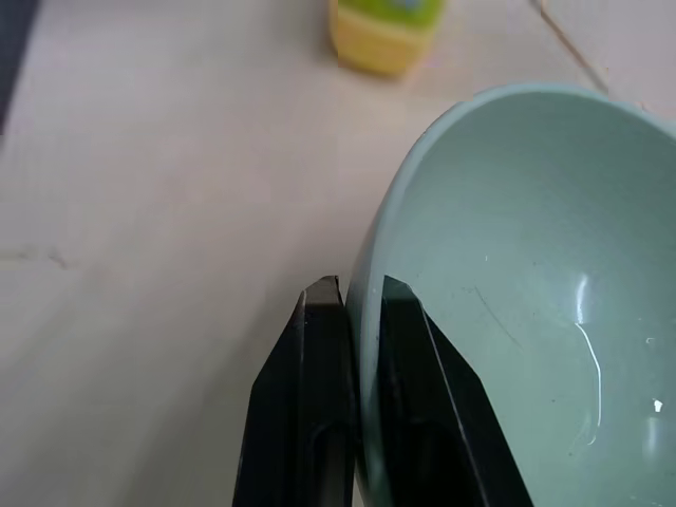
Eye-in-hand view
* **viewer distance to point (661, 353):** 14.0 cm
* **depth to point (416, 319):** 7.0 cm
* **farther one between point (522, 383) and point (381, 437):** point (522, 383)
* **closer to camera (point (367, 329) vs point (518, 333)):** point (367, 329)
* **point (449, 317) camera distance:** 12.7 cm
